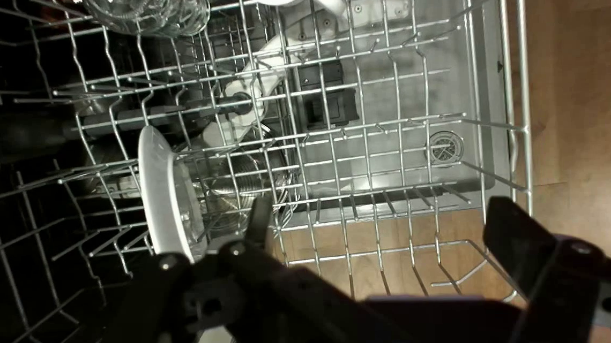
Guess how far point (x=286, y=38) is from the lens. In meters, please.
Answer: The depth is 0.488 m.
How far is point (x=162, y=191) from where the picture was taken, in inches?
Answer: 13.4 in.
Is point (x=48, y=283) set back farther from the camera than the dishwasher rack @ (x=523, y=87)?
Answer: yes
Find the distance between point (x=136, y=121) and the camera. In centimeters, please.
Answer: Looks like 46.9 cm.
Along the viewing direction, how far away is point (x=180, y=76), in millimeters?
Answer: I'd say 481 mm.
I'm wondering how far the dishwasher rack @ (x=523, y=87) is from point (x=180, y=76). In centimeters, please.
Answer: Estimated: 37.0 cm.
